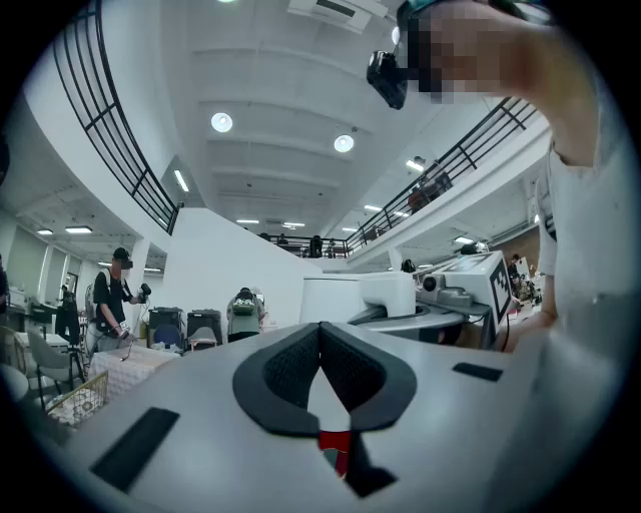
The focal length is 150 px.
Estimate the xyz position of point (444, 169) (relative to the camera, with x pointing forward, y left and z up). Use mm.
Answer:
(2705, -2947, 2016)

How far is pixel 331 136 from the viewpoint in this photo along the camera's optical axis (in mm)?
3628

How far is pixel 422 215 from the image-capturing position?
3.023 metres

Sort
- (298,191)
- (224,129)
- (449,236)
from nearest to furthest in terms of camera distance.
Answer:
(224,129) → (449,236) → (298,191)

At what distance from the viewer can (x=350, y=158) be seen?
429.9cm

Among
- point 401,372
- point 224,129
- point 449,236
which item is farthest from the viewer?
point 449,236

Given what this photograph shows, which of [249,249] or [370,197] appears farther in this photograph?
[370,197]

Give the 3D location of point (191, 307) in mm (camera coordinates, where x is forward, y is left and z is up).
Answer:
(2345, 2505, -1030)

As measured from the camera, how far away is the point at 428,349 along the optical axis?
0.058 metres

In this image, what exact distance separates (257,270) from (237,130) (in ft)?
12.330

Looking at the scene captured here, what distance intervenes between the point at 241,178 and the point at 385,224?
16.416 ft

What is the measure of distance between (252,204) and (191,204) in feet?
7.534

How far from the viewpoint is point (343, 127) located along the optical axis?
11.105ft

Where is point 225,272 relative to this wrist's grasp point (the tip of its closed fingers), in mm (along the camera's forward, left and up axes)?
(2723, 1960, -310)

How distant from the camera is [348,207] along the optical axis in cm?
611.2

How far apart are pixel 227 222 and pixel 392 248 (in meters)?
4.176

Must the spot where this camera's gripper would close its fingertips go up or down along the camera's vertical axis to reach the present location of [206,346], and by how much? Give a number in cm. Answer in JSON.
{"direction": "down", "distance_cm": 125.0}

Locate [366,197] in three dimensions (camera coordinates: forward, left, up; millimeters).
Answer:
(5600, -1812, 2234)

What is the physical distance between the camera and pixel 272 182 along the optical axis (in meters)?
4.876

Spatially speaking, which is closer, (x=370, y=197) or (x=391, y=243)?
(x=391, y=243)

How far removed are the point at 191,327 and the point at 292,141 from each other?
4930 mm

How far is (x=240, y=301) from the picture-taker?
1.965 metres

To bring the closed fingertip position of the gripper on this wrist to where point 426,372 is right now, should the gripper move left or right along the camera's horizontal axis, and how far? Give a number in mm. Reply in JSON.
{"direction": "right", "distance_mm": 35}

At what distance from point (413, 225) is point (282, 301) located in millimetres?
3478

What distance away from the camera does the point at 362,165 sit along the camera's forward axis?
444.3 centimetres

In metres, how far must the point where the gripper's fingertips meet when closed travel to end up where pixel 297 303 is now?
3.317

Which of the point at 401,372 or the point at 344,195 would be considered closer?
the point at 401,372
